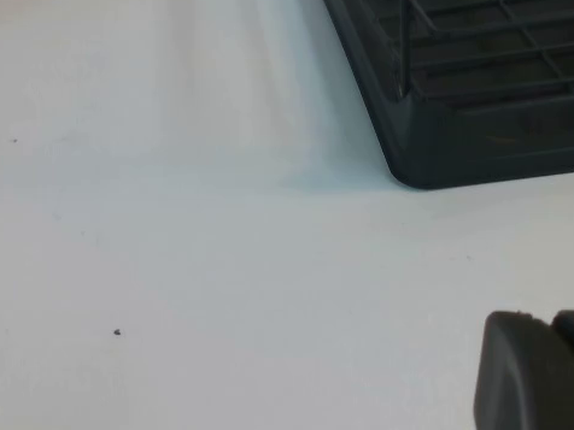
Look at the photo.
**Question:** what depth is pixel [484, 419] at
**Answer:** 11.6 centimetres

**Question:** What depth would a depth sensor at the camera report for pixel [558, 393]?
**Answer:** 9.2 centimetres

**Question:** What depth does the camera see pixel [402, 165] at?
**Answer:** 34.9 centimetres

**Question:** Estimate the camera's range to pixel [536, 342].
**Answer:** 10.6 centimetres

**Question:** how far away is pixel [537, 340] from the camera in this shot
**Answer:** 10.6 centimetres

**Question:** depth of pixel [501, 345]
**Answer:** 10.8 centimetres

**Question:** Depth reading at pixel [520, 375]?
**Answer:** 9.7 centimetres

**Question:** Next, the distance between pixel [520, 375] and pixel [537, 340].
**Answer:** 1.1 centimetres

